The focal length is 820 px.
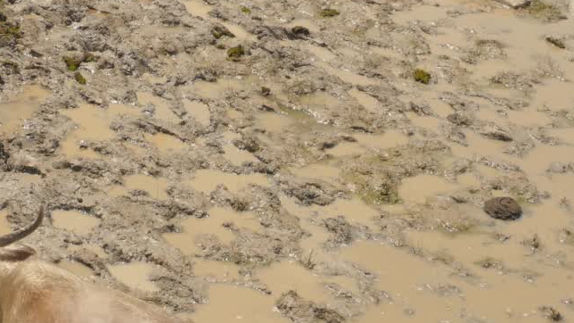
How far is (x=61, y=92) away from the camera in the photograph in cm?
987

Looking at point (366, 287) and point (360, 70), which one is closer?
point (366, 287)

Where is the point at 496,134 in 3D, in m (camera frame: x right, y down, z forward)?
(2.55, -0.33, 10.33)

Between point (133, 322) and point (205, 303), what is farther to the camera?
point (205, 303)

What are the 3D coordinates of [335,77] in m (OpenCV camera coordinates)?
(0.64, -1.13, 11.13)

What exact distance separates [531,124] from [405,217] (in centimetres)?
286

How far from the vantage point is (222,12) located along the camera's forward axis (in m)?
12.3

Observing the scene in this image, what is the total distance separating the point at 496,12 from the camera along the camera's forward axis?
1368cm

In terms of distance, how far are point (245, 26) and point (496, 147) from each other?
4.05 m

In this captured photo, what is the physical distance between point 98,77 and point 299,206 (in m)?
3.35

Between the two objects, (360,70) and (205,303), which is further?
(360,70)

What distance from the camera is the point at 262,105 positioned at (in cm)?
1029

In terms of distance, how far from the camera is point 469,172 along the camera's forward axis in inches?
380

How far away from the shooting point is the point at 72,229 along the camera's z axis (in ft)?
25.8

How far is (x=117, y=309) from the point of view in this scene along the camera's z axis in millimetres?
5144

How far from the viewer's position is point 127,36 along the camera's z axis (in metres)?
11.3

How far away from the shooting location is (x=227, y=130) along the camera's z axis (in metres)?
9.77

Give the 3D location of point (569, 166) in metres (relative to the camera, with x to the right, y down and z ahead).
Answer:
(3.30, 0.06, 9.97)

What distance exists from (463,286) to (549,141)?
3.23 metres

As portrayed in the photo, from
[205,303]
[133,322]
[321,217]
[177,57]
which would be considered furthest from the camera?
[177,57]

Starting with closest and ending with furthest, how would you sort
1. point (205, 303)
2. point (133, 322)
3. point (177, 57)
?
point (133, 322) → point (205, 303) → point (177, 57)

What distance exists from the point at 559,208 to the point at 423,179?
4.83ft

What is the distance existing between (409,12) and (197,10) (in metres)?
3.41
